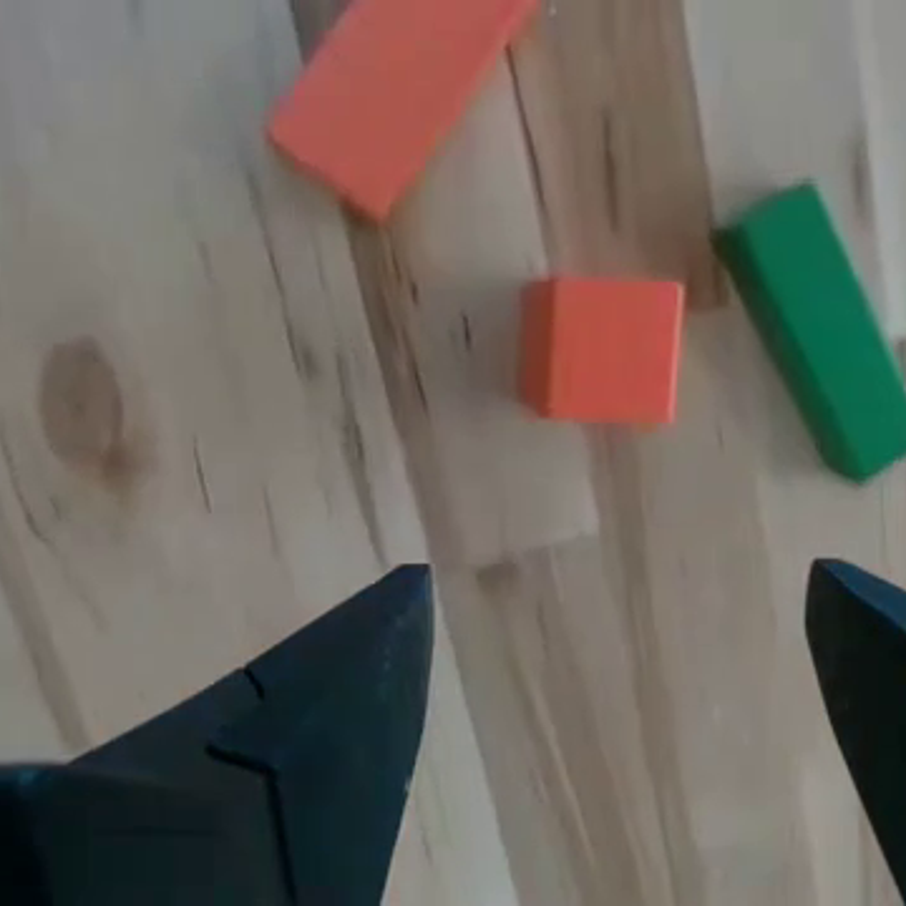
Looking from the gripper camera, is the green bar seen at [821, 328] or the red cube seen at [602, 348] the one farther from the fingertips?
=> The green bar.
Can you tell me if the red bar seen at [393, 94] is right or left of the green bar seen at [821, 328] in this shot?
=> Left.
In the direction the gripper is pointing, would moving 20 centimetres leave the fingertips short of the red bar seen at [393, 94]?
=> No.
